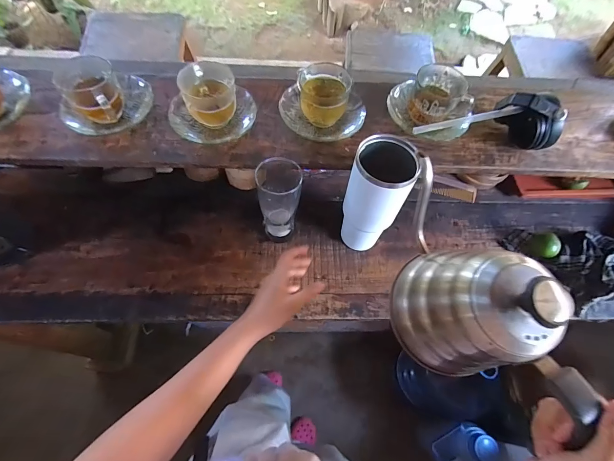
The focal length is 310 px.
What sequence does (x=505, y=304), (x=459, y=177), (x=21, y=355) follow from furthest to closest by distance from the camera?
1. (x=21, y=355)
2. (x=459, y=177)
3. (x=505, y=304)

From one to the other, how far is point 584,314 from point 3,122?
1.017m

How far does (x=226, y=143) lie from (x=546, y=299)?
449mm

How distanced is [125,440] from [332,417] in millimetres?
1018

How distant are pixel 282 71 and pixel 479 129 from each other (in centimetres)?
46.4

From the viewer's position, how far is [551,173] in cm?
52.4

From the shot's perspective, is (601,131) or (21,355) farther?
(21,355)

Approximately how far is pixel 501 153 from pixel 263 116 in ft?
1.332

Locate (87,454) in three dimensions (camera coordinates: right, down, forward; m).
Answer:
(-0.213, 0.217, 0.302)

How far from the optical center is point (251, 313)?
1.315 ft

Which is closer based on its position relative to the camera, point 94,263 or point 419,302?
point 419,302

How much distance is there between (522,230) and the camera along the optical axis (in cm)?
62.2

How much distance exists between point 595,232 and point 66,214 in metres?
1.081

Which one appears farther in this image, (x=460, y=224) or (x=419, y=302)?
(x=460, y=224)

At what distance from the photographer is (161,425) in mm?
322

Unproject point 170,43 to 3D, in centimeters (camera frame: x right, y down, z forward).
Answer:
(-43.0, -59.0, 98.3)

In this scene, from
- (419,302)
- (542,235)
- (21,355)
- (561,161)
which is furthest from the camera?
(21,355)

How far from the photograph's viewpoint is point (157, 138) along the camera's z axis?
499mm

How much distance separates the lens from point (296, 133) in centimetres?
51.3

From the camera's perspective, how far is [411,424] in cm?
115.7

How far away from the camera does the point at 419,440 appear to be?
112.7 centimetres

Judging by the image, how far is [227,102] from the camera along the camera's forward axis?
1.554ft

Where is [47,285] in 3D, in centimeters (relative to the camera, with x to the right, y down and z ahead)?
(-43.9, 9.3, 52.9)
